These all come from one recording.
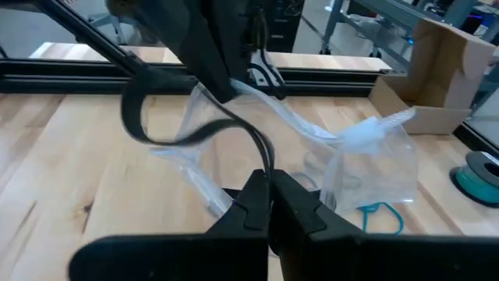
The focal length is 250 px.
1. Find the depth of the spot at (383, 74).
approximately 45.1 cm
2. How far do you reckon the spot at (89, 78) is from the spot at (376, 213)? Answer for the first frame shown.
approximately 44.3 cm
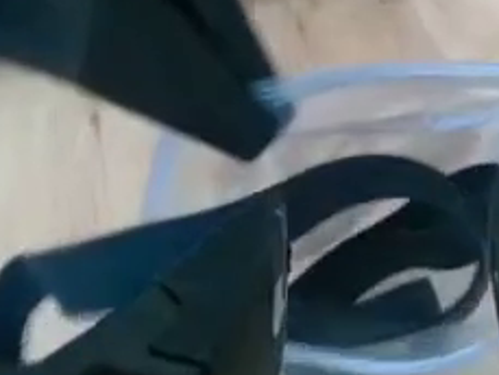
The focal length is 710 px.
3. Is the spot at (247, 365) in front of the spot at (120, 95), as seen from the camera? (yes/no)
yes
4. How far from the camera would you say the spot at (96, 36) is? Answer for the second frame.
approximately 12.3 cm
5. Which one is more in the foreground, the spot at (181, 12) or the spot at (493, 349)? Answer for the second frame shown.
the spot at (181, 12)
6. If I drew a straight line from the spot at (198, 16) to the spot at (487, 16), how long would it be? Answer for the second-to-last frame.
approximately 331.5 cm
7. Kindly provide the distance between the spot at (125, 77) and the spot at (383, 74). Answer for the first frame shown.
approximately 44.3 cm
